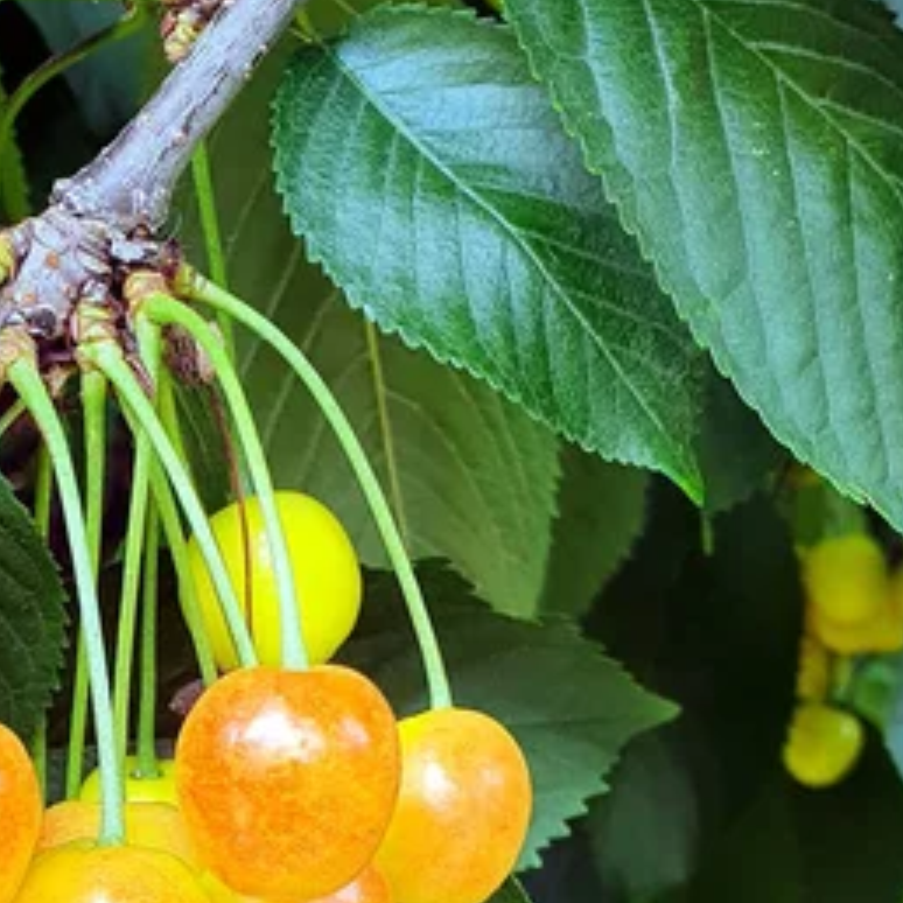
What's the distance between the cherry stem seen at (85,589) and pixel (743,656), in centimetres?
30.6
Hey, which is nearer the camera, pixel (463,281) or pixel (348,715)?
pixel (348,715)
Camera-wise, the cherry stem seen at (85,589) or pixel (708,645), which is closer?
cherry stem seen at (85,589)
What's the z-distance of pixel (743,656) from the camera, in centimetres?
54.4
If you measured straight from pixel (348,715) to pixel (463,281) with a ruler, what would you get, in centimetres?
6.3
